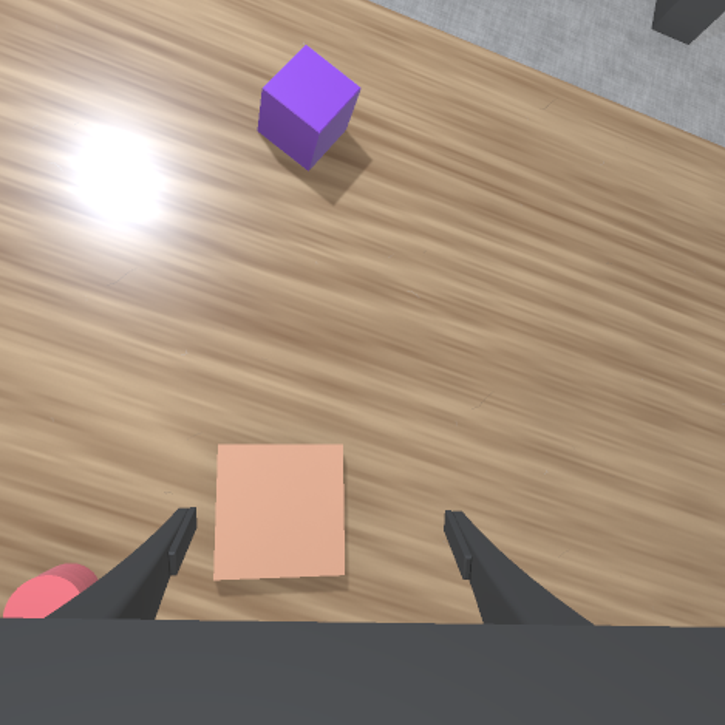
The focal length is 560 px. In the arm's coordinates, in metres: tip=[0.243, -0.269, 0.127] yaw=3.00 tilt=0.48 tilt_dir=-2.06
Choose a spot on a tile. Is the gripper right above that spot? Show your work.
Tile: at (279, 510)
Where the gripper would land: (287, 506)
Error right in the picture ≈ -0.004 m
Error up in the picture ≈ -0.002 m
Picture right, in the arm's axes = (cos(yaw), sin(yaw)) = (cos(3.00), sin(3.00)) = (-0.990, 0.141)
Picture up, in the arm's axes = (-sin(yaw), cos(yaw)) = (-0.141, -0.990)
Move = error right × picture right + error up × picture up = -0.004 × (-0.990, 0.141) + (-0.002) × (-0.141, -0.990) = (0.004, 0.001) m
Target = tip + move = (0.243, -0.269) + (0.004, 0.001) = (0.247, -0.268) m
Length of the move = √(0.004² + 0.001²) = 0.004 m
Lined up (within 0.02 m)? 0.004 < 0.02, so yes
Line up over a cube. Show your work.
Cube: at (306, 107)
Where the gripper would land: (287, 506)
Error right in the picture ≈ 0.002 m
Error up in the picture ≈ 0.158 m
Picture right, in the arm's axes = (cos(yaw), sin(yaw)) = (cos(3.00), sin(3.00)) = (-0.990, 0.141)
Picture up, in the arm's axes = (-sin(yaw), cos(yaw)) = (-0.141, -0.990)
Move = error right × picture right + error up × picture up = 0.002 × (-0.990, 0.141) + 0.158 × (-0.141, -0.990) = (-0.024, -0.156) m
Target = tip + move = (0.243, -0.269) + (-0.024, -0.156) = (0.219, -0.425) m
Length of the move = √((-0.024)² + (-0.156)²) = 0.158 m
Lined up already (within 0.02 m)? 0.158 ≥ 0.02, so no
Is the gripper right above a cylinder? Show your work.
Cylinder: at (48, 591)
Where the gripper would land: (287, 506)
Error right in the picture ≈ -0.077 m
Error up in the picture ≈ -0.024 m
Picture right, in the arm's axes = (cos(yaw), sin(yaw)) = (cos(3.00), sin(3.00)) = (-0.990, 0.141)
Picture up, in the arm's axes = (-sin(yaw), cos(yaw)) = (-0.141, -0.990)
Move = error right × picture right + error up × picture up = -0.077 × (-0.990, 0.141) + (-0.024) × (-0.141, -0.990) = (0.080, 0.013) m
Target = tip + move = (0.243, -0.269) + (0.080, 0.013) = (0.323, -0.256) m
Length of the move = √(0.080² + 0.013²) = 0.081 m
Lined up (within 0.02 m)? 0.081 ≥ 0.02, so no
